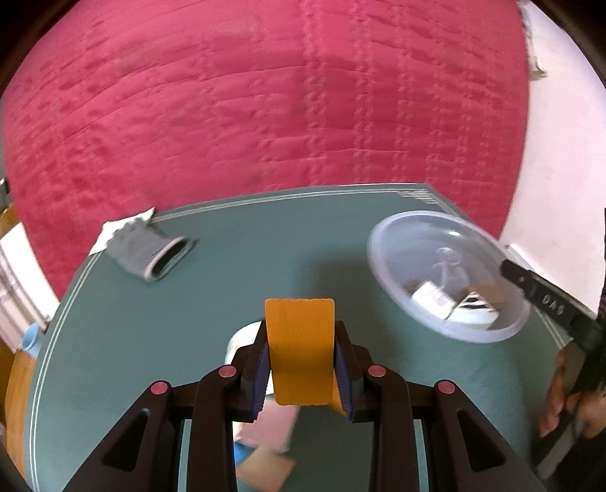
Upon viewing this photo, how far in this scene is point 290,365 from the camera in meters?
0.097

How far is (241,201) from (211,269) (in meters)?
0.188

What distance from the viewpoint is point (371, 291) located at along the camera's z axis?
24.6cm

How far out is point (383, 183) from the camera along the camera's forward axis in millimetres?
477

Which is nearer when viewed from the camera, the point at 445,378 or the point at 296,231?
the point at 445,378

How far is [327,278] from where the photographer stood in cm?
26.4

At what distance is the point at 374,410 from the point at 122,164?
1.791ft

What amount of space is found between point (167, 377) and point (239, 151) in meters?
0.393

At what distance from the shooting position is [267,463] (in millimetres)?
113

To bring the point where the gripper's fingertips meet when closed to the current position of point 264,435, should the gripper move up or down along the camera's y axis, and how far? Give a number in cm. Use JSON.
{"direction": "down", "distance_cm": 6.9}

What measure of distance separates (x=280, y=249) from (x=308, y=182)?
0.220m

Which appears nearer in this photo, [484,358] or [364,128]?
[484,358]

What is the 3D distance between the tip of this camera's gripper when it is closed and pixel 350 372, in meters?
0.056

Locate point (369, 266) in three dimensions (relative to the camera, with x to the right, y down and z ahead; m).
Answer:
(0.079, 0.001, 0.277)

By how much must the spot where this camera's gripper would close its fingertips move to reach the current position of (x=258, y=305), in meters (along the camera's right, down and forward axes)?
(-0.048, 0.007, 0.106)

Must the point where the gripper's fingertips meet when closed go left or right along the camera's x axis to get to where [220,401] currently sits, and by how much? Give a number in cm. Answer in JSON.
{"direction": "left", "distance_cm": 2.6}

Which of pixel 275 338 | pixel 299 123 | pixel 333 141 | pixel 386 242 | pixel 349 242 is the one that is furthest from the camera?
pixel 333 141

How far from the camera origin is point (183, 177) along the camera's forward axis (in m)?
0.394

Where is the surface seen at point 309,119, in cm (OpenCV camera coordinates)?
(1.0, -27.9, 38.3)

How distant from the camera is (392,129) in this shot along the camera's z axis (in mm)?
414

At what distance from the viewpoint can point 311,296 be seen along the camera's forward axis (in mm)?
244

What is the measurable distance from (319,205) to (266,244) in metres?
0.138

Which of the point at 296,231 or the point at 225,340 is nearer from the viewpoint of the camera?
the point at 225,340

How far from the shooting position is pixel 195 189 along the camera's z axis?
41.6 cm

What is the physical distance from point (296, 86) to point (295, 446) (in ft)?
1.650

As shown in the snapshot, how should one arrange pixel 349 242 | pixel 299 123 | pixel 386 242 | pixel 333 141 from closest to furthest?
pixel 386 242, pixel 349 242, pixel 299 123, pixel 333 141

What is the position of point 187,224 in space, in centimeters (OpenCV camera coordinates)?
(-20.4, -7.1, 36.9)
